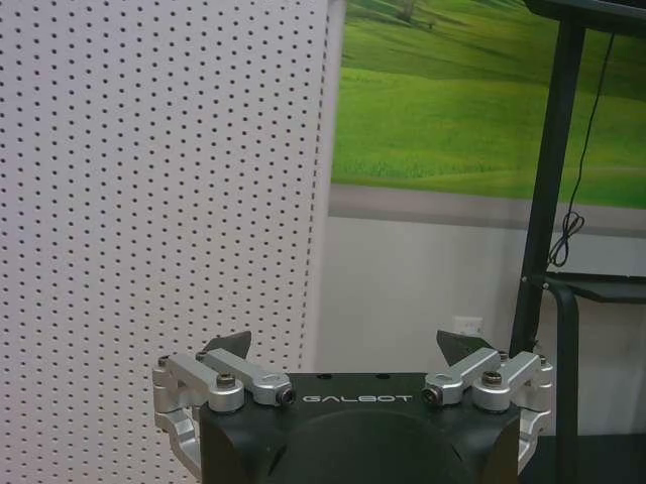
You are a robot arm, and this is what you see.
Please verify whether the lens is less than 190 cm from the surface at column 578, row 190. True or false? True
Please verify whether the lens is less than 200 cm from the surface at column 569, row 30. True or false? True
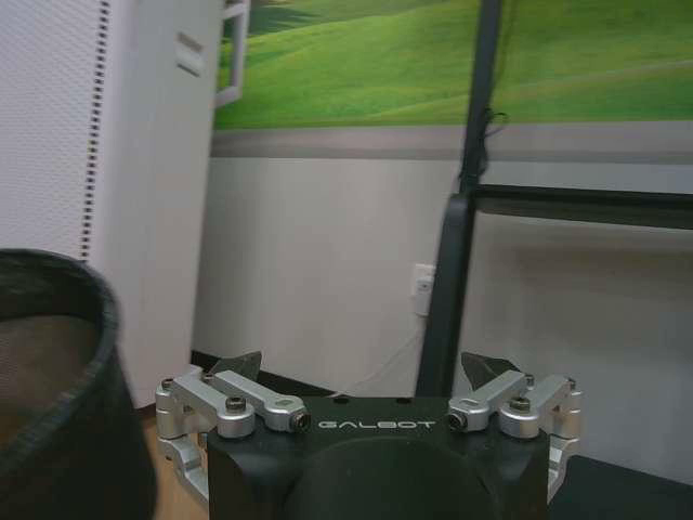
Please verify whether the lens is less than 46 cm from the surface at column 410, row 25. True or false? False
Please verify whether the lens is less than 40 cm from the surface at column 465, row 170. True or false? False
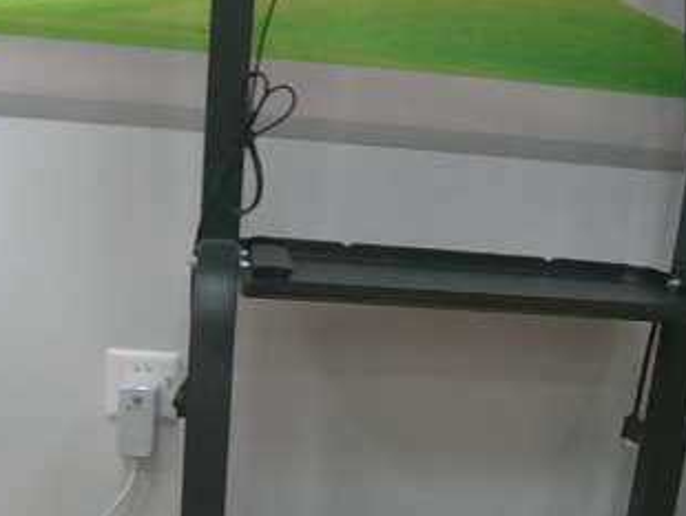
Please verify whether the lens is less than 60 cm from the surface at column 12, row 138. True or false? False
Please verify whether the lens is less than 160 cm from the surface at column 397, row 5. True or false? True
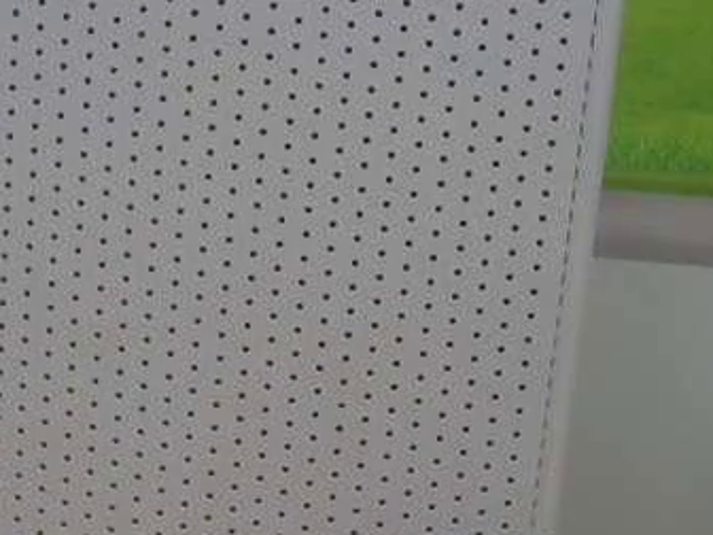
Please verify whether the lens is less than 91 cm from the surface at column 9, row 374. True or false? True
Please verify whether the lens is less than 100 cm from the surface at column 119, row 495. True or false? True
